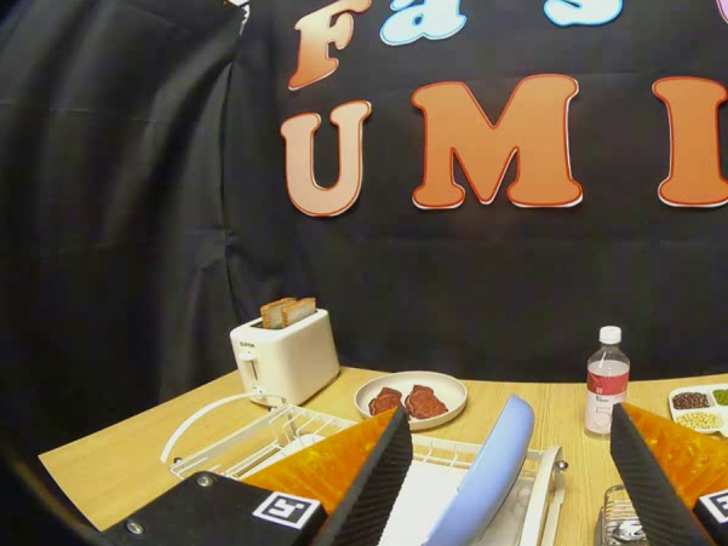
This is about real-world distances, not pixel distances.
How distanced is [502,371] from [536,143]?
20.80 inches

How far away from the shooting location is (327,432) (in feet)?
1.852

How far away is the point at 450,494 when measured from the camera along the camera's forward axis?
1.230 ft

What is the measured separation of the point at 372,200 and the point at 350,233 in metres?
0.099

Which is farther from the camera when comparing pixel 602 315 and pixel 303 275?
pixel 303 275

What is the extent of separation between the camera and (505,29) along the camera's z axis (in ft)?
2.126

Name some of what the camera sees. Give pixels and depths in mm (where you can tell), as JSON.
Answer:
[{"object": "white dish rack", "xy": [534, 536], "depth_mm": 186}, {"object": "desk", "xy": [108, 470]}, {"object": "blue plate", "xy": [481, 482]}, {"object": "toaster", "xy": [285, 355], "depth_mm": 638}, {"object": "bottle", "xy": [607, 381], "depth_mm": 401}]

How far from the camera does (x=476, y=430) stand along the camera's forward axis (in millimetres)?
528

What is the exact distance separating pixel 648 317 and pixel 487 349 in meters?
0.330

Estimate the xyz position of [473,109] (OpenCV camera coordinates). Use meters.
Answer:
(0.197, -0.375, 0.708)

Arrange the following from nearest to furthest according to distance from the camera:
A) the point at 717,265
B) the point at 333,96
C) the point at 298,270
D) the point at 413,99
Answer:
the point at 717,265, the point at 413,99, the point at 333,96, the point at 298,270

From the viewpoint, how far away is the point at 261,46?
98.8cm

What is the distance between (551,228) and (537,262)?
0.260 feet

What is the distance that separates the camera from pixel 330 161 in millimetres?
900

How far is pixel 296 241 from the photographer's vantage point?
98.4cm

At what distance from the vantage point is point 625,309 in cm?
61.1

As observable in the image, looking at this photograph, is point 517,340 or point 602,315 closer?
point 602,315

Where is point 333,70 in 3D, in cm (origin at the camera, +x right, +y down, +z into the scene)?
(-11.8, -56.1, 87.7)
